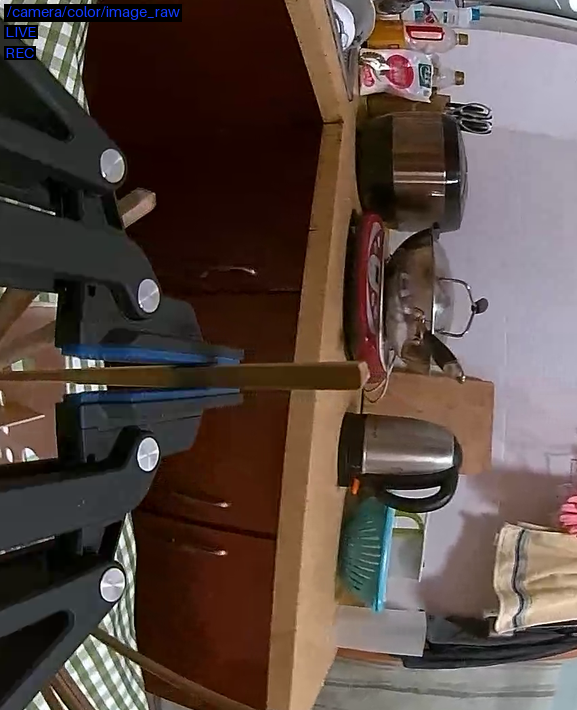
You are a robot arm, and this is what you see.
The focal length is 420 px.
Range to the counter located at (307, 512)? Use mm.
554 mm
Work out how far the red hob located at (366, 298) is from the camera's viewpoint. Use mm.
716 mm
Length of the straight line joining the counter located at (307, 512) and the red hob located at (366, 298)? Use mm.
375 mm
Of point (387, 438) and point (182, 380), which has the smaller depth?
Point (182, 380)
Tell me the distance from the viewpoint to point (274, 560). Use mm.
544 mm
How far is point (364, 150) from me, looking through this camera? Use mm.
799 mm
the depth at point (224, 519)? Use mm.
581 mm
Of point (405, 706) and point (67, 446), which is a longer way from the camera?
Point (405, 706)
